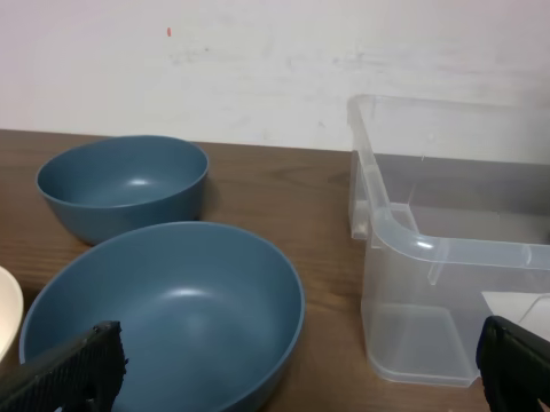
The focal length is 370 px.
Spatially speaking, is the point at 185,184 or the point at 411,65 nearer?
the point at 185,184

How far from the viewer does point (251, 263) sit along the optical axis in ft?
1.00

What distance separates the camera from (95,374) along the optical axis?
0.285 feet

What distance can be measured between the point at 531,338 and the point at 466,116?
0.37 metres

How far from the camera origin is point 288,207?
1.516ft

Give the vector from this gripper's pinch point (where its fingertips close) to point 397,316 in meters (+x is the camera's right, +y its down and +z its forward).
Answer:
(0.072, 0.035, 0.131)

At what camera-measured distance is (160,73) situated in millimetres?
568

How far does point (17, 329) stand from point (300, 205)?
31.5 centimetres

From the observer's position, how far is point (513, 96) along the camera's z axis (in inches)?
21.22

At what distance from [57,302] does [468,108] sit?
0.41 meters

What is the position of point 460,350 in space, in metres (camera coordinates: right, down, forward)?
(0.122, 0.095, 0.237)

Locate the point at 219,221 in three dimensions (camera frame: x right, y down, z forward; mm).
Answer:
(-63, 18, 433)

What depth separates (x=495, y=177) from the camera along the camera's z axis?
1.401 ft

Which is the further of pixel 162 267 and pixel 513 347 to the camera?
pixel 162 267

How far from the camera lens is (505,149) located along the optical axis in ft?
1.34

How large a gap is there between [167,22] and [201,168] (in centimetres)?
24.8

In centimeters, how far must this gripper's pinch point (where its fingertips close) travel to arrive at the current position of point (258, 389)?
11.9

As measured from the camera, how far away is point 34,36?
1.814 feet

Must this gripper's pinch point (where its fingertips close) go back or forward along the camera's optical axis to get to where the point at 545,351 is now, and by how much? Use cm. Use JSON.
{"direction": "back", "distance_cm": 2.4}

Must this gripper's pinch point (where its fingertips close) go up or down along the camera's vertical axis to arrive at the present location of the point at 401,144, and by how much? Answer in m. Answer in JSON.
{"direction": "up", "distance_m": 0.104}

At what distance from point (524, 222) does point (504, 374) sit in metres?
0.43

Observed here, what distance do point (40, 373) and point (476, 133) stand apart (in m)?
0.44

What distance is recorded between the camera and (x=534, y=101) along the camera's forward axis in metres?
0.54

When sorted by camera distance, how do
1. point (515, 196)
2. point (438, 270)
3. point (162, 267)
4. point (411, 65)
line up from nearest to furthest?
point (438, 270) < point (162, 267) < point (515, 196) < point (411, 65)

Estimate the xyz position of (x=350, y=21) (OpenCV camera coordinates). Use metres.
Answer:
(0.103, -0.254, 0.505)

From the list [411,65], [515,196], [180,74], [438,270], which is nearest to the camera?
[438,270]

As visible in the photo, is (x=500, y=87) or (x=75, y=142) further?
(x=75, y=142)
